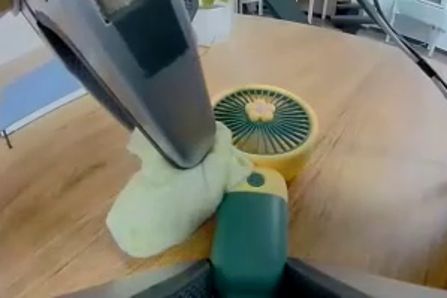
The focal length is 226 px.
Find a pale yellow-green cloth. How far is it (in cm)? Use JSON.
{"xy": [157, 205], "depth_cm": 10.2}
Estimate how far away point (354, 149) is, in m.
0.19
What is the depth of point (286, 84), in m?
0.28
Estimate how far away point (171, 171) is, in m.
0.11
